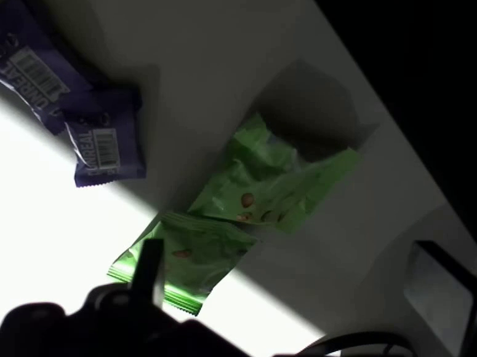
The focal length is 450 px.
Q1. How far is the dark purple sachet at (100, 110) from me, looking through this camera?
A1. 26.7 centimeters.

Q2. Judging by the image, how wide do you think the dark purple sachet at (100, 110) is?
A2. 4.0 centimeters.

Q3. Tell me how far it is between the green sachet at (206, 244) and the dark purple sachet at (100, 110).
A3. 13.2 centimeters.

